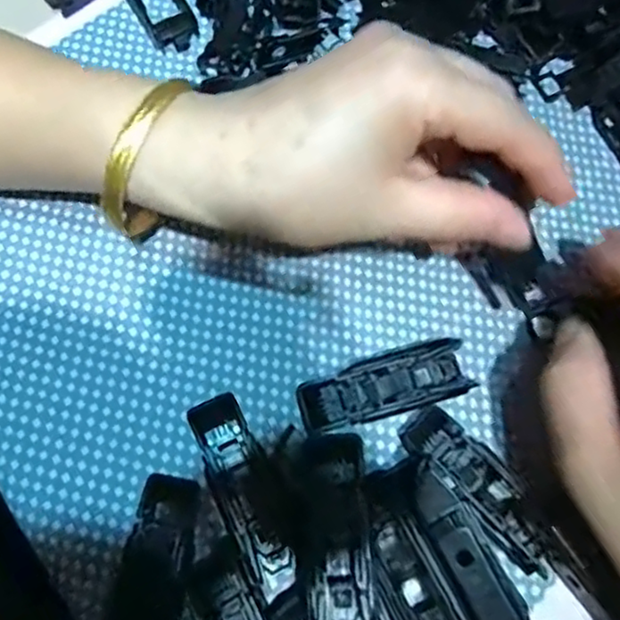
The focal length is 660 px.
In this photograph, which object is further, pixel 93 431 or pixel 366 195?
pixel 93 431

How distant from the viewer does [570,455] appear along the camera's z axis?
8.08 inches

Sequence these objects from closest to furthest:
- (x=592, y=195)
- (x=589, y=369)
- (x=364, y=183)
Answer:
(x=364, y=183) → (x=589, y=369) → (x=592, y=195)

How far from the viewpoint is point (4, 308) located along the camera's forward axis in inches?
10.28

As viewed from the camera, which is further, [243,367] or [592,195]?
[592,195]

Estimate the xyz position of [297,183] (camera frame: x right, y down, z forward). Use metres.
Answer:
(-0.004, -0.037, 0.192)

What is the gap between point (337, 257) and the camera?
0.27 m

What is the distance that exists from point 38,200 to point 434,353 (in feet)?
0.57

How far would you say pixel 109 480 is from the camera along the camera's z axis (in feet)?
0.81

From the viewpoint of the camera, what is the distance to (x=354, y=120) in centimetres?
18.5

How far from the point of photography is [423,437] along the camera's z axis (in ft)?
0.85

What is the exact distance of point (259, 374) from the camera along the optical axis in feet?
0.85

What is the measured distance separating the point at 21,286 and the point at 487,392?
19.1 centimetres

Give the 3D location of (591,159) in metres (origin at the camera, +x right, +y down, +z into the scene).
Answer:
(0.127, -0.068, 0.297)

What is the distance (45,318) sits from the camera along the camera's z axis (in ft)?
0.86

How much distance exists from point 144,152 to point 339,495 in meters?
0.13

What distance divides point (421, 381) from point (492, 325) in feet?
0.13

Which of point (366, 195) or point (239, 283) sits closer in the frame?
point (366, 195)

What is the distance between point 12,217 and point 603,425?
234 mm

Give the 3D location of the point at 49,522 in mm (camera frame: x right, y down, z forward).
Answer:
(-94, 76, 242)

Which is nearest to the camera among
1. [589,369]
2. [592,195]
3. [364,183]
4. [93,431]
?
[364,183]

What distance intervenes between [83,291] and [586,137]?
232mm

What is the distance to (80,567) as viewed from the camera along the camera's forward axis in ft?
0.78
